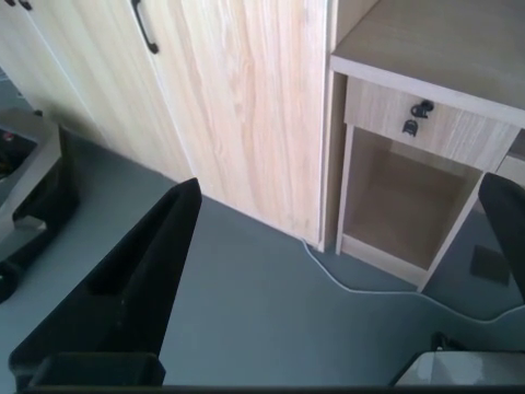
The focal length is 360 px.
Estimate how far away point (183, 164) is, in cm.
109.5
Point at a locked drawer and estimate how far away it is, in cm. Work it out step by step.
Position in the image: (469, 138)
Edges: (345, 101), (507, 150)
Size in the image = sqrt((507 - 345)^2 + (150 - 101)^2) = 169 px
Real size: about 29.1 cm
Depth = focal length * real size / size in the image = 360 * 29.1 / 169 = 62.0 cm
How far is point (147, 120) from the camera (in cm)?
101.4
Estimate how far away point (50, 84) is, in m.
1.135
